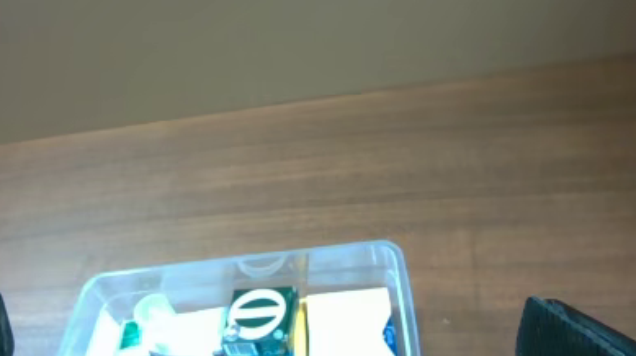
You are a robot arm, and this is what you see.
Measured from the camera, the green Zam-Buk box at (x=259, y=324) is 48.6cm away.
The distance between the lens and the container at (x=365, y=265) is 50.0cm.
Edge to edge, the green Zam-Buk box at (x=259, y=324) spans 6.4cm.
